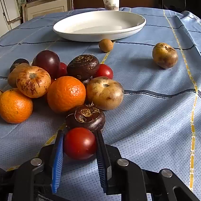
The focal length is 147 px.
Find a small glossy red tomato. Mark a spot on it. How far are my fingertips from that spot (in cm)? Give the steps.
Where the fingertips would meet: pixel (81, 138), depth ≈ 12.9 cm
Small glossy red tomato: pixel (79, 143), depth ≈ 10.4 cm
Forward = object depth − fingertip depth = 10.4 − 12.9 = -2.5 cm
Right of the fingertips ≈ -0.1 cm
Down from the fingertips ≈ -0.3 cm
Straight-line distance = √(forward² + right² + down²) = √((-2.5)² + (-0.1)² + (-0.3)²) = 2.5 cm
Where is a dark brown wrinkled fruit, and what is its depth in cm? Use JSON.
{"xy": [86, 117], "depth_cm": 14.5}
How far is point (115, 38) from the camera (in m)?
0.29
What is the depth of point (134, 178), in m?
0.06
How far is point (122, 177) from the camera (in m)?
0.07
